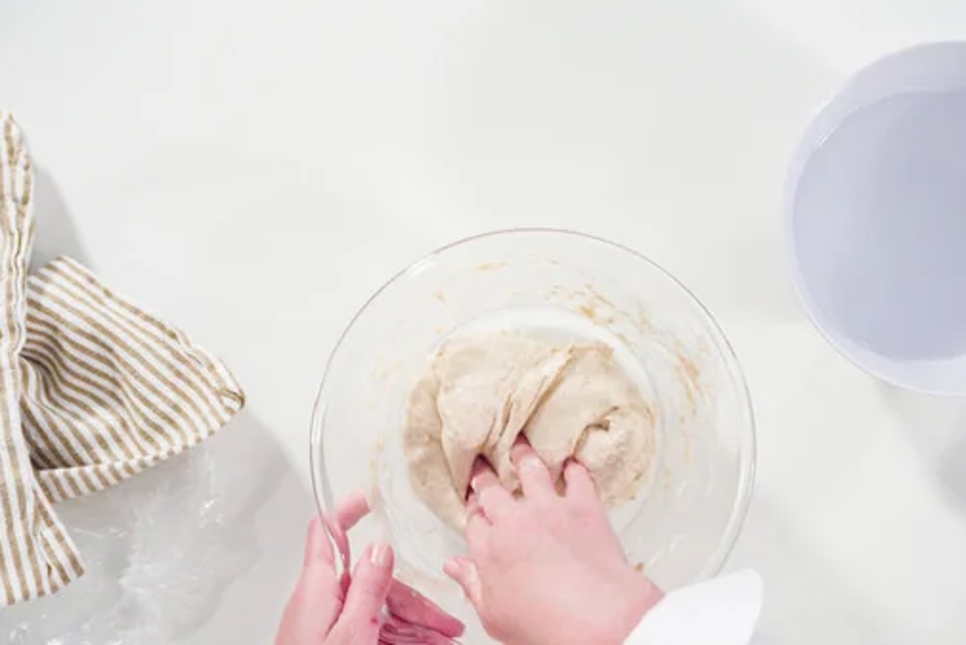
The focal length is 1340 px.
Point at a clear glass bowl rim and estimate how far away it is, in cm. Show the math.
Location: (643, 259)
Opposite edges: (337, 343), (754, 423)
Size in pixels = √((754 − 337)² + (423 − 343)²) = 425 px
Real size ≈ 25.1 cm
Distance = focal length × real size ÷ size in pixels = 1340 × 25.1 ÷ 425 = 79.1 cm
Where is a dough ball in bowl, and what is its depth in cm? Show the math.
Location: (526, 406)
Opposite edges: (406, 422), (653, 414)
Size in pixels = √((653 − 406)² + (422 − 414)²) = 247 px
Real size ≈ 15.0 cm
Distance = focal length × real size ÷ size in pixels = 1340 × 15.0 ÷ 247 = 81.4 cm
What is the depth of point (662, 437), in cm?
85.1
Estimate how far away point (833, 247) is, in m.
0.818
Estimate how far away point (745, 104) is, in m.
0.872
